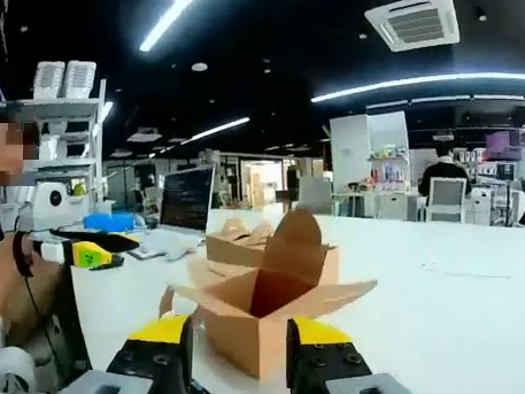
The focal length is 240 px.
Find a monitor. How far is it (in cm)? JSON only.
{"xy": [187, 187], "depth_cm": 92.4}
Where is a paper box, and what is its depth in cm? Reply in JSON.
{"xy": [247, 302], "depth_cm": 31.2}
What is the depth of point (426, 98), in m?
3.498
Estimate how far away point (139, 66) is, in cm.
283.1
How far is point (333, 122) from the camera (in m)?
5.109
